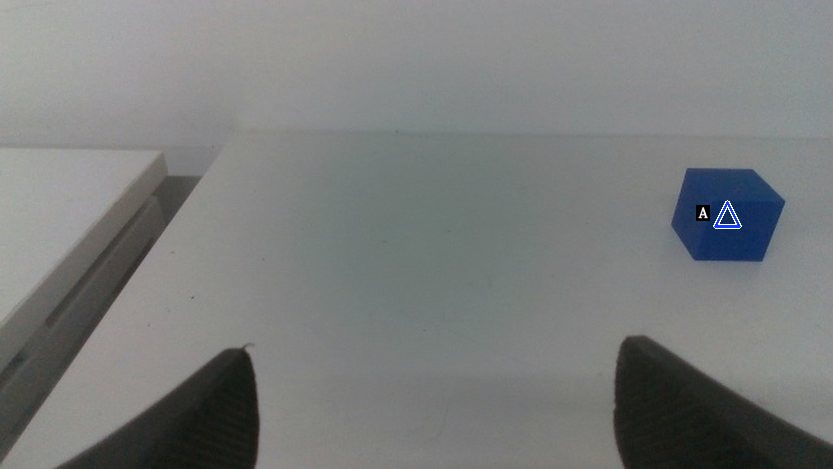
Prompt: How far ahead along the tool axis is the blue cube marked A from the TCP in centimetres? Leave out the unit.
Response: 28.3

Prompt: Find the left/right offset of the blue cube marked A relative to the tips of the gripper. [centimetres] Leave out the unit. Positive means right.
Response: 20.9

